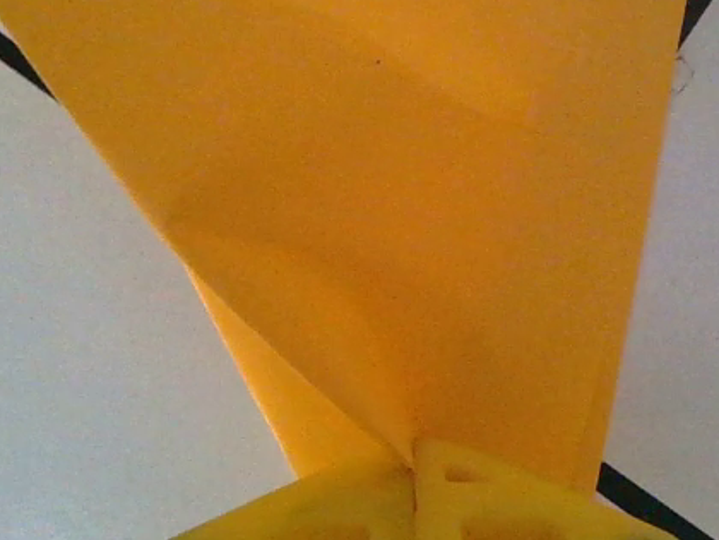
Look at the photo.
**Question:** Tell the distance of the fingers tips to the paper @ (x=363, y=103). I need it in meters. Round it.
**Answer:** Around 0.06 meters, I'd say.

